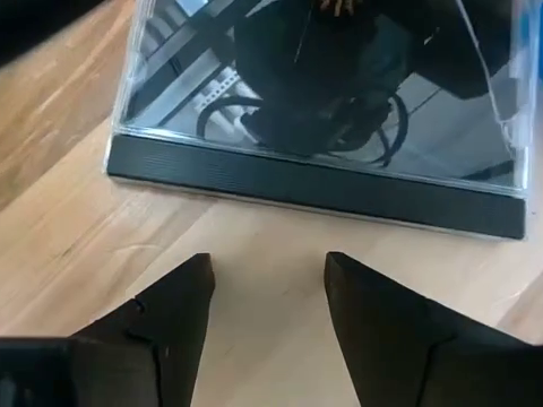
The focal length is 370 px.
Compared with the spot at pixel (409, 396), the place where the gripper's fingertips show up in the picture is higher.
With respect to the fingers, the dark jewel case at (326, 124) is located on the right.
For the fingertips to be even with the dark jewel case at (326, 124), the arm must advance 0.9in.
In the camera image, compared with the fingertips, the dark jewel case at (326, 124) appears higher.
